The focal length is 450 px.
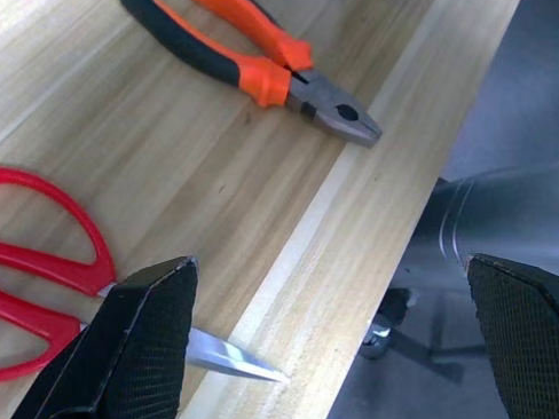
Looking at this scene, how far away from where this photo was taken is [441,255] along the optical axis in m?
0.359

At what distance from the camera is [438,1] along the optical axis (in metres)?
0.328

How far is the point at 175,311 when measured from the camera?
8.9 cm

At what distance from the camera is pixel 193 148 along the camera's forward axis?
237mm

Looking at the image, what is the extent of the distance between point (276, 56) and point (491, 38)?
0.177 m

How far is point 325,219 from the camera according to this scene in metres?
0.238

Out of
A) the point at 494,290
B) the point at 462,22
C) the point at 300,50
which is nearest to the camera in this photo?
the point at 494,290

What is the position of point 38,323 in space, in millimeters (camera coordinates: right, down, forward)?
(-93, 44, 174)

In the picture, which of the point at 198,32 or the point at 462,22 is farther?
the point at 462,22

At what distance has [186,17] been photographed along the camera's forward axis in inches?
10.15

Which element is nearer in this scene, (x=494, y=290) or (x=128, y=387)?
(x=128, y=387)

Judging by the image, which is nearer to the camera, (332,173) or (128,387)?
(128,387)

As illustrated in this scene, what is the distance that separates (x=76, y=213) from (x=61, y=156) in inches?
1.40

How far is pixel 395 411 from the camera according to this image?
0.865 metres

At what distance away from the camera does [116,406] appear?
2.40 inches

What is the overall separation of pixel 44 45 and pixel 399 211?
20.7 centimetres

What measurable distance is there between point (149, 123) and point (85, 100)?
33mm

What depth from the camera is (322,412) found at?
0.194 meters

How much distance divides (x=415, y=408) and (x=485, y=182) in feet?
2.218

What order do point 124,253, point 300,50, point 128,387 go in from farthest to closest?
point 300,50 → point 124,253 → point 128,387

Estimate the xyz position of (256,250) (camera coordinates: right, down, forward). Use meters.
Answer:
(-0.012, 0.020, 0.223)

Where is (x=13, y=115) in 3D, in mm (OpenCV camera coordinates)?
(-128, -45, 221)

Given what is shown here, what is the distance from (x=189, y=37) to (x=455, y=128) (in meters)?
0.165
